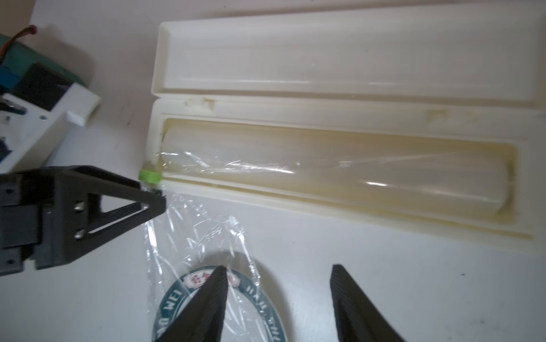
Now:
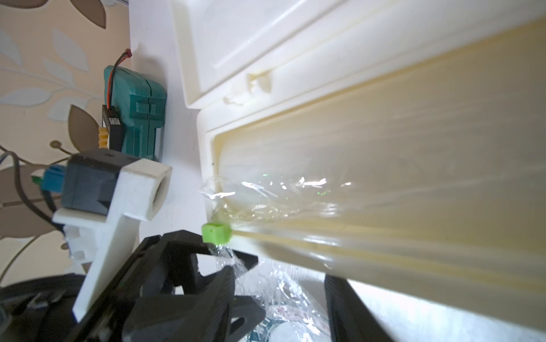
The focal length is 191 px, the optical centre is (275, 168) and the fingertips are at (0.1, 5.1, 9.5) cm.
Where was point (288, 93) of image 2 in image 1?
[224, 115]
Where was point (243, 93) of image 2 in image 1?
[198, 104]
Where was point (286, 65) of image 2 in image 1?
[227, 103]
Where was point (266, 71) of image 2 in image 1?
[213, 100]
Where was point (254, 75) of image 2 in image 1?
[207, 99]
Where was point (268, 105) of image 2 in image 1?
[211, 116]
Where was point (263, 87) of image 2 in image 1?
[210, 106]
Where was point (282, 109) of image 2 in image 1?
[220, 121]
